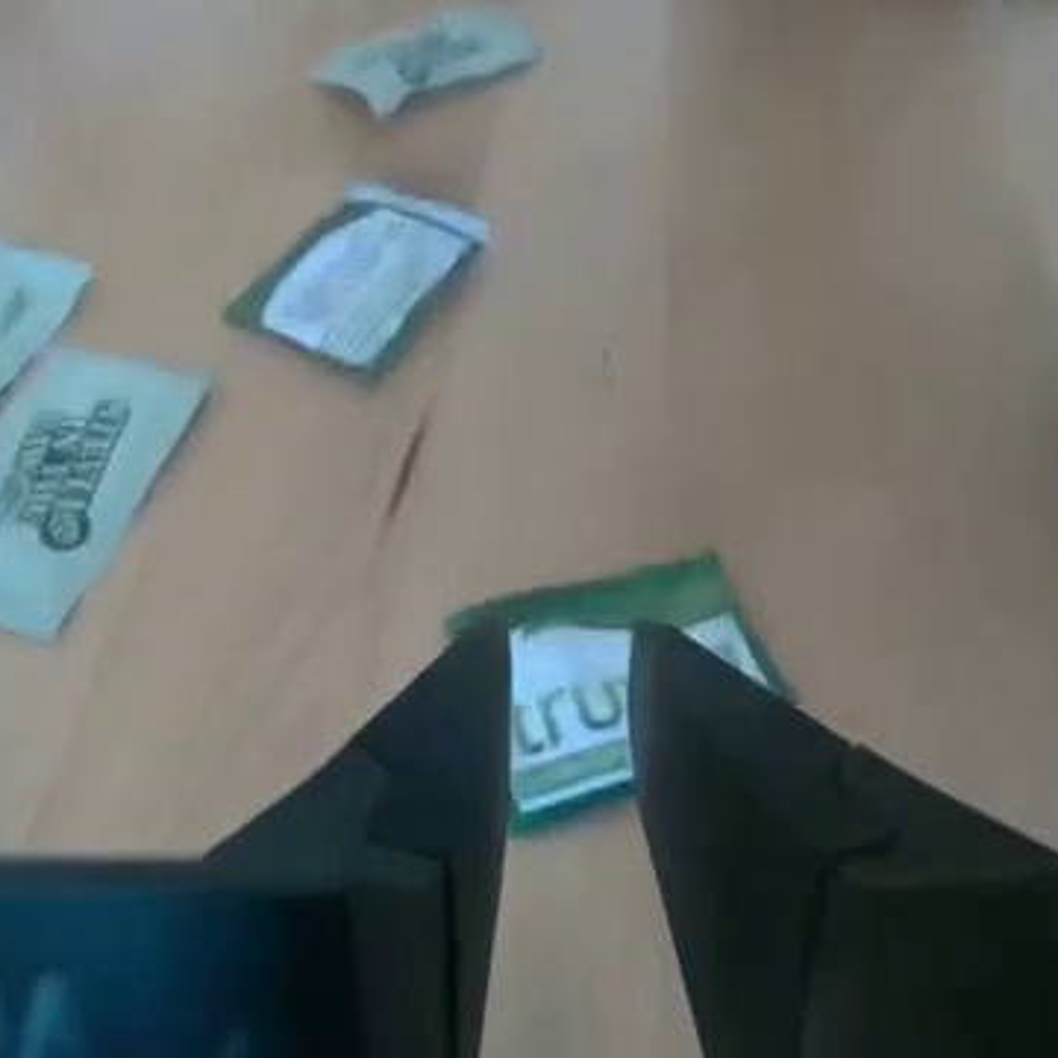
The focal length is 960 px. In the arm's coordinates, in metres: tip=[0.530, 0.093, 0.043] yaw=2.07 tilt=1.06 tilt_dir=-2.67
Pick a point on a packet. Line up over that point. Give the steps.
Packet: at (580, 715)
Going straight down, the gripper lands at: (541, 843)
Offset right in the image ≈ 0.007 m
Offset up in the image ≈ 0.020 m
Image right, in the arm's axes = (cos(yaw), sin(yaw)) = (cos(2.07), sin(2.07)) = (-0.479, 0.878)
Image up, in the arm's axes = (-sin(yaw), cos(yaw)) = (-0.878, -0.479)
Move = offset right × image right + offset up × image up = 0.007 × (-0.479, 0.878) + 0.020 × (-0.878, -0.479) = (-0.021, -0.003) m
New position = tip + move = (0.530, 0.093) + (-0.021, -0.003) = (0.509, 0.090) m
Length of the move = √((-0.021)² + (-0.003)²) = 0.021 m
Lined up to begin with (within 0.02 m)? 0.021 ≥ 0.02, so no
